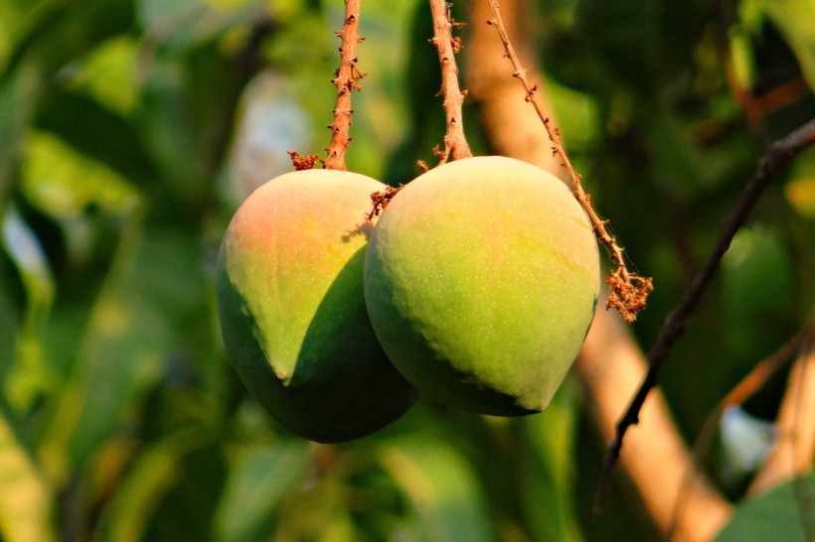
### how far the mango at (x=306, y=307) from pixel (x=234, y=251)
Approximately 0.040 metres.

### Not the pixel distance, the real one: how far is pixel (x=514, y=280) from pixel (x=422, y=192)?
Approximately 0.047 metres.

### How far does the camera sit from the mango at (x=306, y=307)?
Approximately 0.616 metres.

### Tell me the distance between the camera and pixel (x=422, y=192).
Approximately 0.596 metres.

### Give me the depth of pixel (x=514, y=280).
Approximately 0.579 metres.

### From this vantage point, how far off is pixel (x=234, y=251)?
Approximately 0.635 metres.

